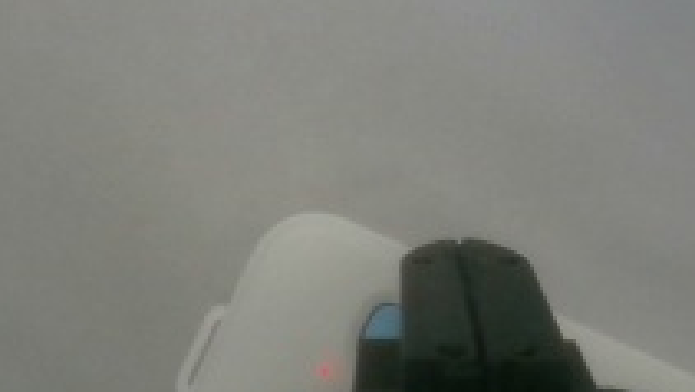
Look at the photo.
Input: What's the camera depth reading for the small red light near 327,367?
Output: Looks like 4.7 in.
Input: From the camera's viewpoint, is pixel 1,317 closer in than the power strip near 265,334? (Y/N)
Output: N
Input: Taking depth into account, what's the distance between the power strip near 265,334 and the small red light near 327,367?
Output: Around 0.5 in, point to point.
